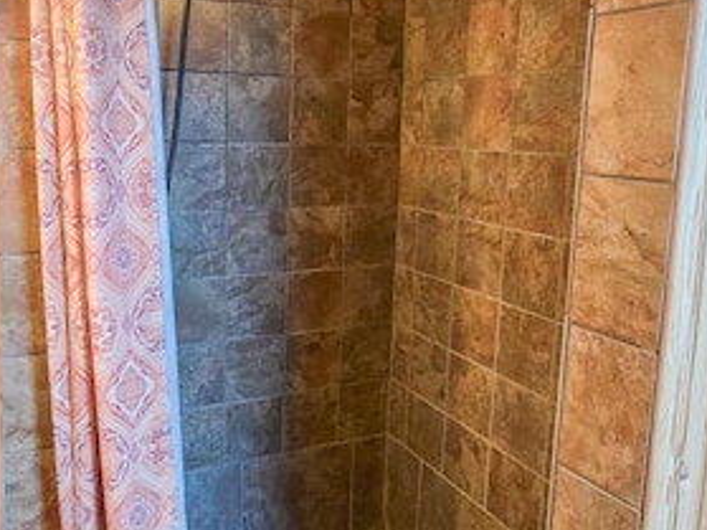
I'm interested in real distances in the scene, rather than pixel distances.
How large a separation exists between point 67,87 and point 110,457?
73 cm

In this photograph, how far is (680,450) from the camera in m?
0.82

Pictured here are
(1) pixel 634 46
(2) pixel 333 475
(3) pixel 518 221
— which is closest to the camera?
(1) pixel 634 46

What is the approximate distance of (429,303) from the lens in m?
2.06

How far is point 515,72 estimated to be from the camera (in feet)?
5.50

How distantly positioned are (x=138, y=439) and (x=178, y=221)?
0.74 m

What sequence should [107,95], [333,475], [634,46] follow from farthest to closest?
[333,475] > [107,95] > [634,46]

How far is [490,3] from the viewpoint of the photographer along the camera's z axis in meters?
1.73

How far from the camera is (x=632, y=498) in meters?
0.82

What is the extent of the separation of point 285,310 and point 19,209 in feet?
3.07

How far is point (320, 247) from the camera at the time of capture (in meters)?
2.05

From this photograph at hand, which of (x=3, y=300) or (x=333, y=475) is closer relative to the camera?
(x=3, y=300)

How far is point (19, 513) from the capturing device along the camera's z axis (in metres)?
1.37

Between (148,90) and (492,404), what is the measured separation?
1.21 m

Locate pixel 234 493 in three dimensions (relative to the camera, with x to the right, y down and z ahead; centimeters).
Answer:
(-39, 71, 208)

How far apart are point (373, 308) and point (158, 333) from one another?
1008mm

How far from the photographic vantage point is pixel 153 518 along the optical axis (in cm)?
134

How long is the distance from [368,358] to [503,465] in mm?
579

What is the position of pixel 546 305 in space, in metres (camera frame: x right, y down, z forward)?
(0.46, 0.09, 1.64)

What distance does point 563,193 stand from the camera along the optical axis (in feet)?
5.14

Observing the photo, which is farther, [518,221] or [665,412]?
[518,221]

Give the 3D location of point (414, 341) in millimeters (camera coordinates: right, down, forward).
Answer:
(184, 237, 2137)
